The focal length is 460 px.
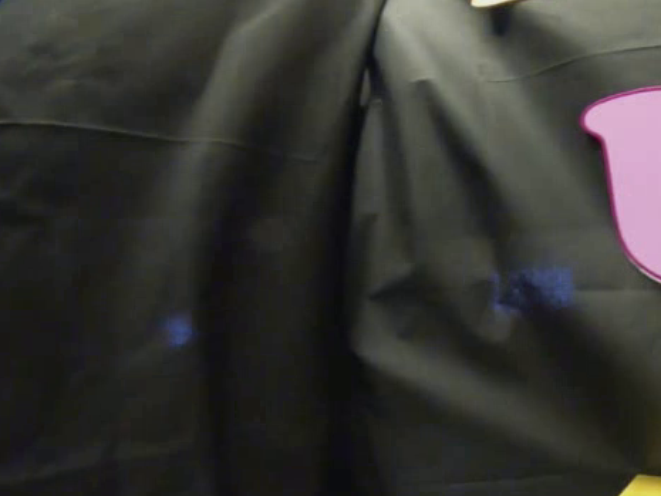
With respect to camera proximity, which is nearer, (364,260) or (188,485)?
(188,485)

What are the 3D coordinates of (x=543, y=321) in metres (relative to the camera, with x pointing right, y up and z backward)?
(0.295, -0.116, -0.573)

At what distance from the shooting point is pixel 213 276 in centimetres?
53.4

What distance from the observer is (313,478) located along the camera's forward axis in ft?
1.870

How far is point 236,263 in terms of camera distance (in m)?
0.558

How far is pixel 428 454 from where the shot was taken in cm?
63.1

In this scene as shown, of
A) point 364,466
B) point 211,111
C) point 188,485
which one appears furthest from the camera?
point 364,466

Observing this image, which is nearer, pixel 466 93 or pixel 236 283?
pixel 236 283

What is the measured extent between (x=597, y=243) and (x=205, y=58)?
610mm

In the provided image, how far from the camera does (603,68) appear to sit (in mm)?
527

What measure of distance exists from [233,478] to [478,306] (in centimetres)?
43.2

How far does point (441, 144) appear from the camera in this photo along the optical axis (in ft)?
2.257

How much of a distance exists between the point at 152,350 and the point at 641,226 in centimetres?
61.0

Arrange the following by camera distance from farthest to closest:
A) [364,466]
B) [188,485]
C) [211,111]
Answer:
[364,466], [211,111], [188,485]

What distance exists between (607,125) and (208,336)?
58.6 cm

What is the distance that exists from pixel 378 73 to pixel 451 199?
32.4cm

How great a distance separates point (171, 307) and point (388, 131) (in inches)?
18.20

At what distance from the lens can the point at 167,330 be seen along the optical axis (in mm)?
486

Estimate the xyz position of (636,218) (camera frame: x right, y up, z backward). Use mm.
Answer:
(377, 57, -481)

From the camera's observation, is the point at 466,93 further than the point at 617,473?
Yes

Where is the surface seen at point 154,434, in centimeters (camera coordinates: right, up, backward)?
(-21.8, -20.7, -44.8)

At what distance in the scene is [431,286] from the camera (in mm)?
658

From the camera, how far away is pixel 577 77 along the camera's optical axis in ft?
1.825
